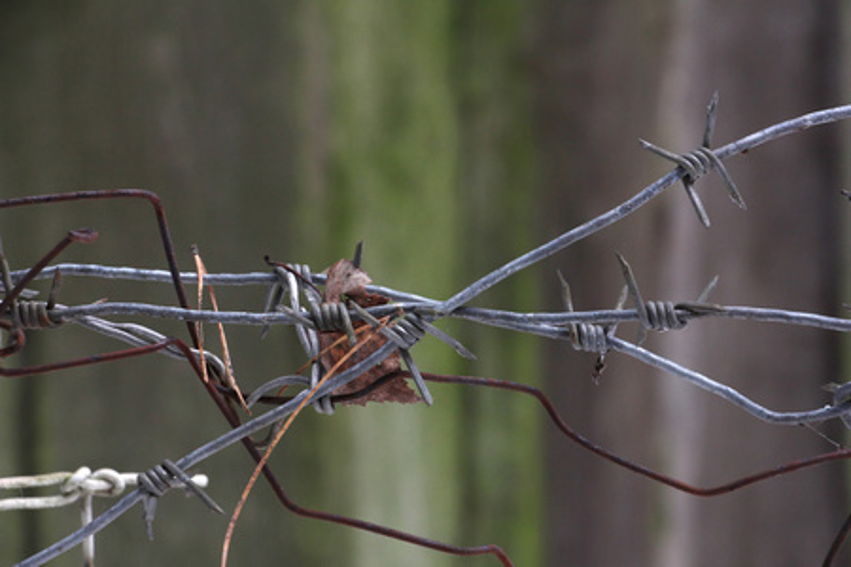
- Determine whether point (70, 486) or the twisted wire strand located at (311, 324) is closer to the camera. Reply in plain English.
- The closer one is the twisted wire strand located at (311, 324).
- Checking: how far is the withered leaf located at (365, 343) from my camera right now? Reply in plain English.
- It's about 0.388 m away.
- I'd like the distance from the camera to the wire knot located at (700, 165). Reply in plain English.
- Somewhere near 0.369 m.
- Is distance camera to point (358, 286) smaller than 0.77 m? Answer yes or no.
- Yes
- I want to know how far the withered leaf located at (365, 343) is from the twisted wire strand located at (311, 324). Reply in plain English.
- Just about 0.021 m.
- What's the distance between point (358, 286) and the wire knot located at (700, 165)? Reply in plain English.
- About 0.095 m, straight-line.
